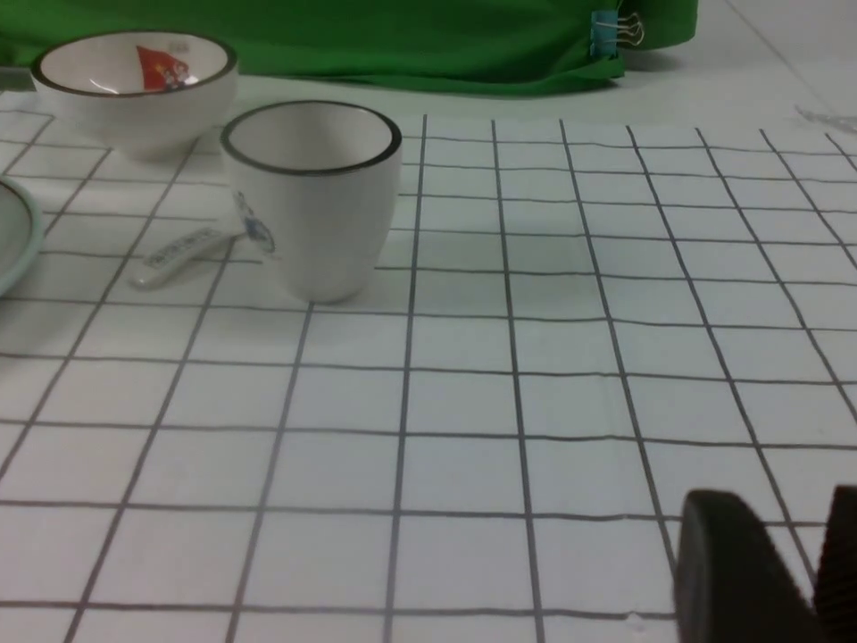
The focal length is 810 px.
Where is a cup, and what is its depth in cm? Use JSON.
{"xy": [310, 150], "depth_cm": 39.6}
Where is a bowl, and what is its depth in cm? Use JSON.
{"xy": [100, 77], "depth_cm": 51.0}
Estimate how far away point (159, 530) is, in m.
0.284
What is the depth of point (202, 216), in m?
0.454
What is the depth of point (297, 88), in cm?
61.5
